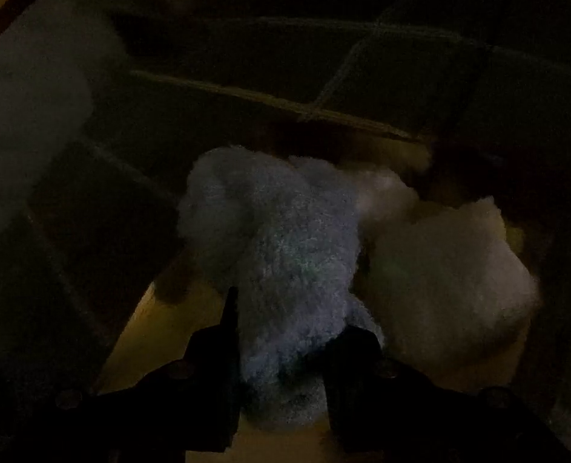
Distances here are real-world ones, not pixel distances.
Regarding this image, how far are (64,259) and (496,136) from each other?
31.6 centimetres

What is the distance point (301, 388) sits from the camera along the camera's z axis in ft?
0.33

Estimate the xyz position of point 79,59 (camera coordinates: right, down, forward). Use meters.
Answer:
(-0.465, -0.373, 0.679)

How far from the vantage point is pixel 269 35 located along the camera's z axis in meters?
0.31

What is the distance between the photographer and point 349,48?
10.18 inches

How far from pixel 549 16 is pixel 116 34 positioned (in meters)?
0.84

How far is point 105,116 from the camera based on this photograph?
36.5 centimetres

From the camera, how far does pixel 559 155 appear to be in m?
0.15

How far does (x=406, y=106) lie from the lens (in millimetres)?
208

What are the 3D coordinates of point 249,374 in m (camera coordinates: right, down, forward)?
(-0.010, 0.038, 0.095)

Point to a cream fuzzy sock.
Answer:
(455, 270)

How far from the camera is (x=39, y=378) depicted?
214mm

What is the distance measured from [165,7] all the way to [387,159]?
49.1 centimetres

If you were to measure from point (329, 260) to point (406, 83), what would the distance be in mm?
166

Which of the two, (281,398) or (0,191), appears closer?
(281,398)

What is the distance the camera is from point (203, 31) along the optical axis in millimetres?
378

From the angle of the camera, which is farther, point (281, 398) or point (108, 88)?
point (108, 88)

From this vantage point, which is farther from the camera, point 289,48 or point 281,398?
point 289,48
